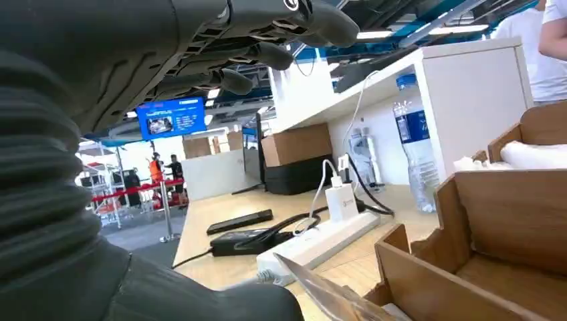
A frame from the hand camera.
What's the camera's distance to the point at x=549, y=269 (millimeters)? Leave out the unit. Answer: 146
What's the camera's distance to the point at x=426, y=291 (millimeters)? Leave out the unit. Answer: 133
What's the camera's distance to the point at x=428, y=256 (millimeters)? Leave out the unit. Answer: 173
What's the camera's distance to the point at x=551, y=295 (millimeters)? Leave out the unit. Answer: 135
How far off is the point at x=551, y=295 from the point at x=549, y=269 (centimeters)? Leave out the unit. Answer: 1.7
